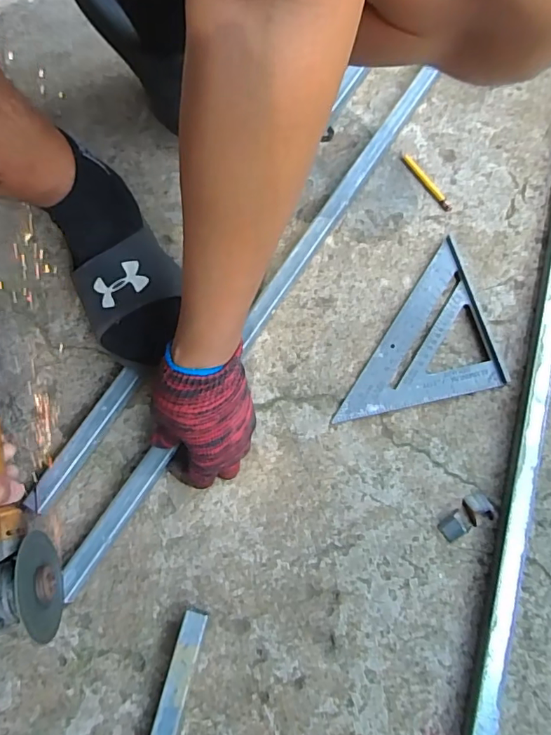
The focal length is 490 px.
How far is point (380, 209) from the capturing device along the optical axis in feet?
1.92

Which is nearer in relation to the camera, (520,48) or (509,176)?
(520,48)

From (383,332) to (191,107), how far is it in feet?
1.06

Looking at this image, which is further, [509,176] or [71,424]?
[509,176]

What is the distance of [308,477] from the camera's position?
482 millimetres

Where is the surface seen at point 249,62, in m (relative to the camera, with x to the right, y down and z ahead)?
(-0.013, -0.147, 0.237)

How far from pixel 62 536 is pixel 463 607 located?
0.37 meters

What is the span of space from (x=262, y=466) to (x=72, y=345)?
0.25 meters

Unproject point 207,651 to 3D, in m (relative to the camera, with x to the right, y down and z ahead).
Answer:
(-0.060, 0.249, 0.433)

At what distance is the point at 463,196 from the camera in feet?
1.93

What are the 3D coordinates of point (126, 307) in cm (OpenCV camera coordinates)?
(-14.5, -5.9, 48.1)

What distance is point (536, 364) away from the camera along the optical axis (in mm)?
492

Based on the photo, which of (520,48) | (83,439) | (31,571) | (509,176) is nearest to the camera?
(520,48)

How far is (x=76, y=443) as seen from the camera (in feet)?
1.58

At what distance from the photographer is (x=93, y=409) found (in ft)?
1.62

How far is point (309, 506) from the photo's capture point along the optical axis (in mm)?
473

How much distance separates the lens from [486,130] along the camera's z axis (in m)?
0.62

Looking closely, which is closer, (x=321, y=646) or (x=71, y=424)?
(x=321, y=646)

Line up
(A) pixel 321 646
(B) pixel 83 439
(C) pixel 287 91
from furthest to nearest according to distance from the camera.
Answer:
(B) pixel 83 439 > (A) pixel 321 646 > (C) pixel 287 91

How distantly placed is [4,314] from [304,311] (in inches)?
13.35

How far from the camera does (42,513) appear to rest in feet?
1.53

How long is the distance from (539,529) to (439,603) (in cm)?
11.6

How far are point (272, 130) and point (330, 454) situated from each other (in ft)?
1.05
